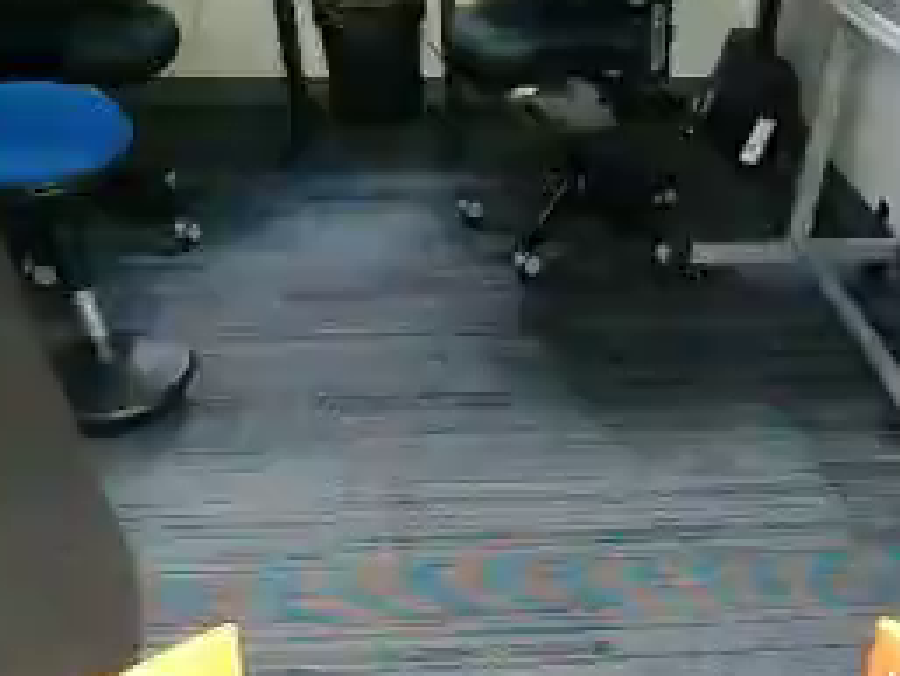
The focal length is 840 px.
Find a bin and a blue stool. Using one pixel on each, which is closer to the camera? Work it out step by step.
Bin: pixel (376, 26), depth ≈ 275.7 cm
Blue stool: pixel (40, 141), depth ≈ 131.7 cm
Compare the depths: 131.7 < 275.7
Closer: blue stool
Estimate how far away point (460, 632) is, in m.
1.288
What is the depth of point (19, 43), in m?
1.853
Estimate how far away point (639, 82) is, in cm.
191.9
